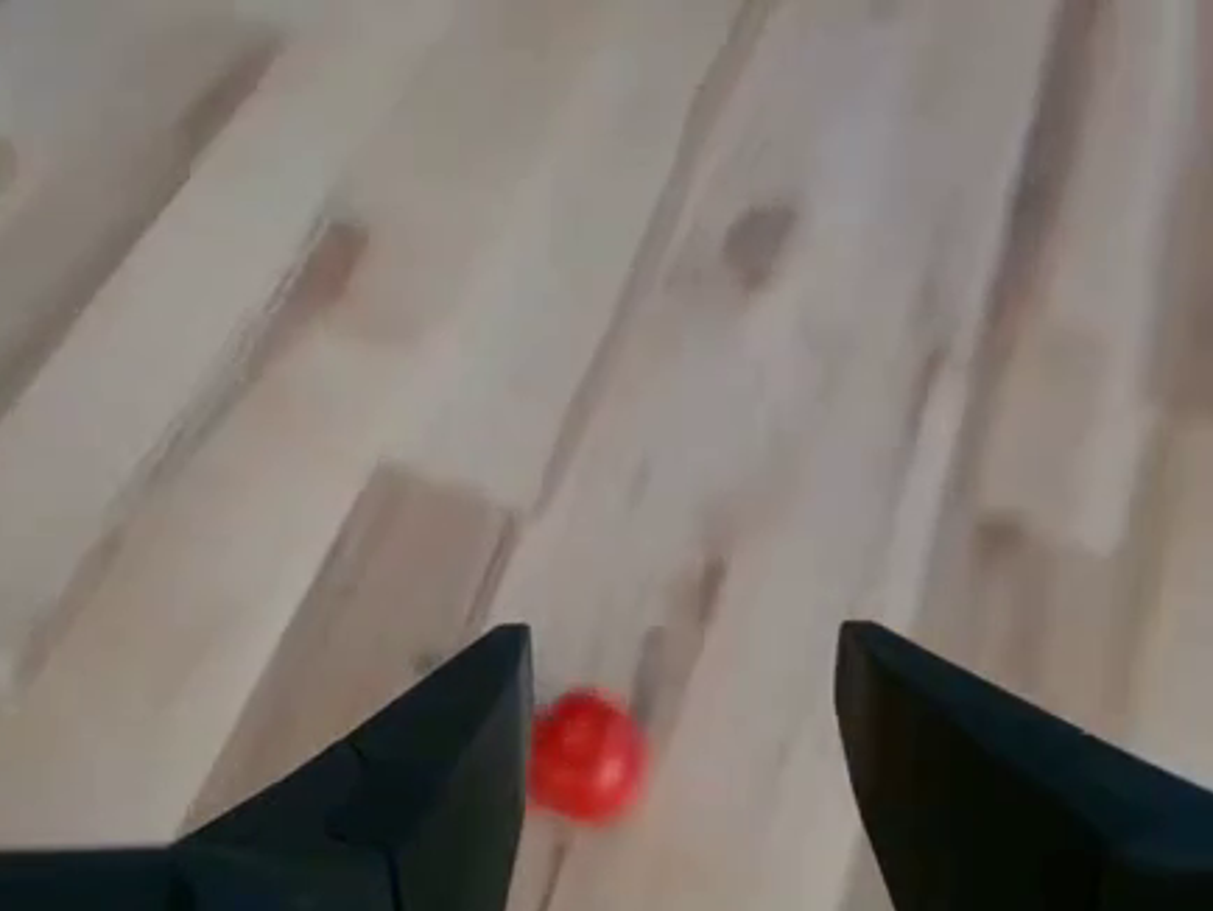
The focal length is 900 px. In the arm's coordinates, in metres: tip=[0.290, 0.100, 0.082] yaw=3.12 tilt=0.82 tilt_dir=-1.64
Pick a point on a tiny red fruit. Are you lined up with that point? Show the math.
Tiny red fruit: at (591, 755)
Spot straight below the gripper: (626, 786)
Offset right in the picture ~ -0.008 m
Offset up in the picture ~ 0.005 m
Picture right, in the arm's axes = (cos(yaw), sin(yaw)) = (cos(3.12), sin(3.12)) = (-1.000, 0.022)
Picture up, in the arm's axes = (-sin(yaw), cos(yaw)) = (-0.022, -1.000)
Move = offset right * picture right + offset up * picture up = -0.008 * (-1.000, 0.022) + 0.005 * (-0.022, -1.000) = (0.008, -0.005) m
New position = tip + move = (0.290, 0.100) + (0.008, -0.005) = (0.298, 0.095) m
Distance to move = sqrt(0.008**2 + (-0.005)**2) = 0.009 m
Lined up (within 0.02 m)? 0.009 < 0.02, so yes
